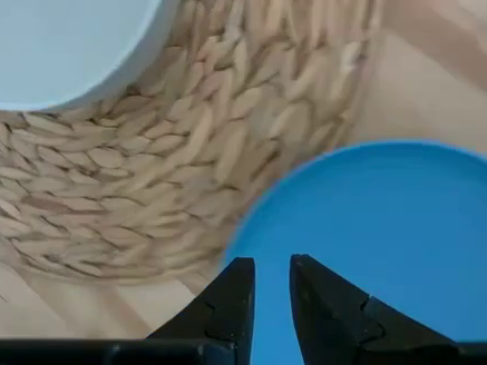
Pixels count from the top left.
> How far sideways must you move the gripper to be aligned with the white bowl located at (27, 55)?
Around 12.1 centimeters to the left.
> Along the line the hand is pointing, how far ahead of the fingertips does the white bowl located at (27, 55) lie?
10.4 centimeters or so.
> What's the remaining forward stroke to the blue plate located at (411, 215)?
Looks like 10.3 centimeters.
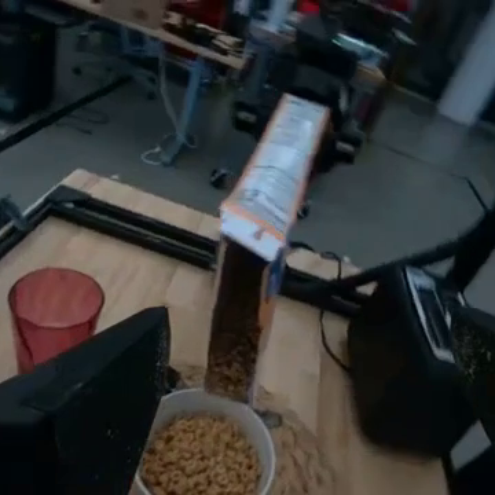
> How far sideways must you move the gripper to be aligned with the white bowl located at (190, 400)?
Around 11.1 centimeters to the left.
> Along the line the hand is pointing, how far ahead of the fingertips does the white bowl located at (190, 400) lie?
32.3 centimeters or so.
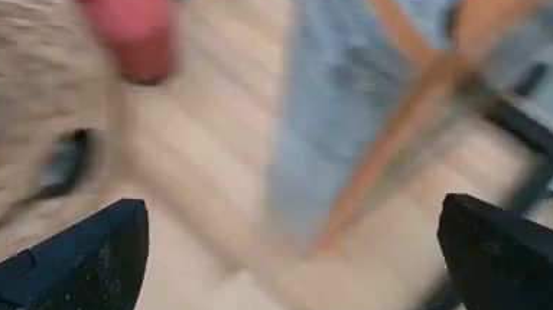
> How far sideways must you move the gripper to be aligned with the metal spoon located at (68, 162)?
Around 16.6 centimeters to the left.
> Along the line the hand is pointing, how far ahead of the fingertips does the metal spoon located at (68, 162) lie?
25.7 centimeters or so.
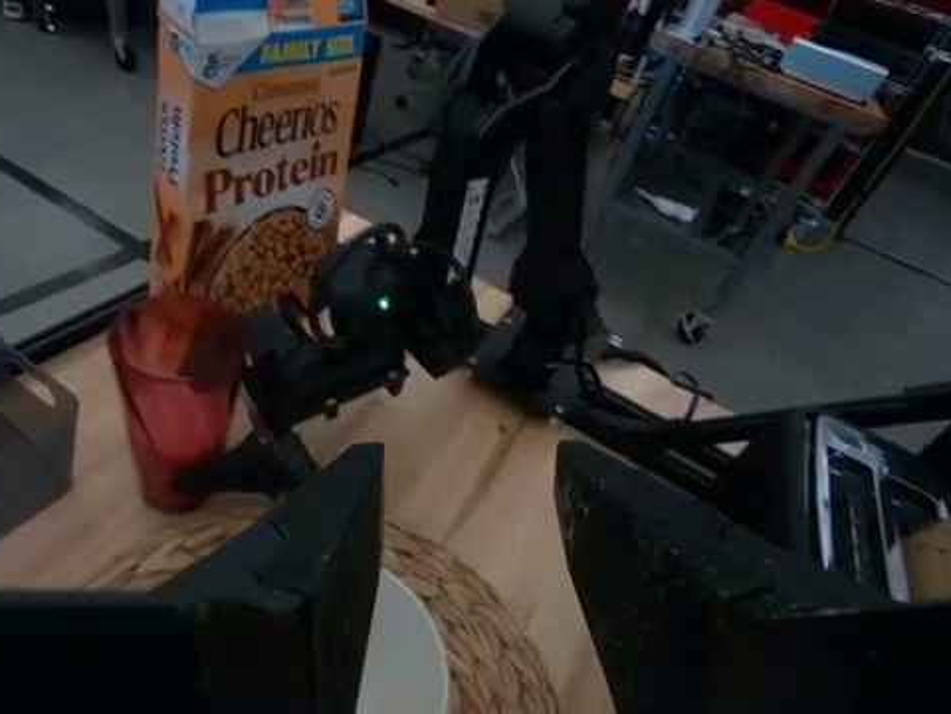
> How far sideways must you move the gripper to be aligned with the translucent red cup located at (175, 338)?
Around 19.1 centimeters to the left.
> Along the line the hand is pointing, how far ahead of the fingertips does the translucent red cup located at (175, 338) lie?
35.0 centimeters or so.
